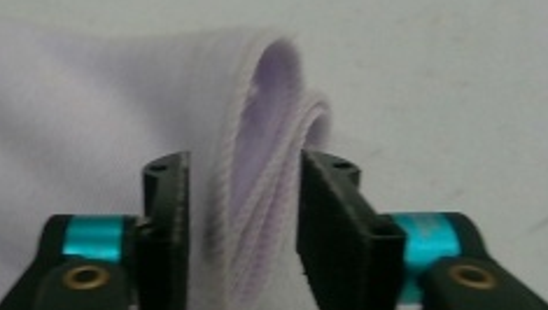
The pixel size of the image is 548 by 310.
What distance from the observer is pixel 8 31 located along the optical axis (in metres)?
0.157

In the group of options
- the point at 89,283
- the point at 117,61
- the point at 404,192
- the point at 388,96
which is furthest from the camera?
the point at 388,96

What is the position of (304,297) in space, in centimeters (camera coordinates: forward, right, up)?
(13.5, 0.8, -3.8)

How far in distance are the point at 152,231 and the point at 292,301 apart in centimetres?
7.0

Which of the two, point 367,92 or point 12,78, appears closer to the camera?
point 12,78

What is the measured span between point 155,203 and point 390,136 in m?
0.112

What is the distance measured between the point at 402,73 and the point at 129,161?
11.1 centimetres

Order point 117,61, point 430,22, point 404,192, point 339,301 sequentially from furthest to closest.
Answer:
point 430,22
point 404,192
point 117,61
point 339,301

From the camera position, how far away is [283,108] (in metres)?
0.130

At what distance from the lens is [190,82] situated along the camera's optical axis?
118mm

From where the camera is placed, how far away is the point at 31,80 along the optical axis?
144mm

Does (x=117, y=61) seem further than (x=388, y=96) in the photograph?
No

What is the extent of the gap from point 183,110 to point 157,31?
0.110 meters

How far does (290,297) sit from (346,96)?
0.266 ft

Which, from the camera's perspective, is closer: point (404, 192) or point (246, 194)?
point (246, 194)

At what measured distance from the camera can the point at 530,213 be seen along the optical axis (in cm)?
15.6

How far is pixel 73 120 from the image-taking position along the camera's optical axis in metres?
0.132

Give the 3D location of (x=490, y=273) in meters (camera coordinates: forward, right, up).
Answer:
(0.073, 0.029, -0.016)

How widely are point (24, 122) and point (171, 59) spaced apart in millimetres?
50

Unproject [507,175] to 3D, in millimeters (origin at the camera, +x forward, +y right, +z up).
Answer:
(164, 69, -7)

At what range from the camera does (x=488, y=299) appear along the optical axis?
2.67 inches

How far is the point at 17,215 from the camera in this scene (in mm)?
139

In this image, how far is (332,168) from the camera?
97mm
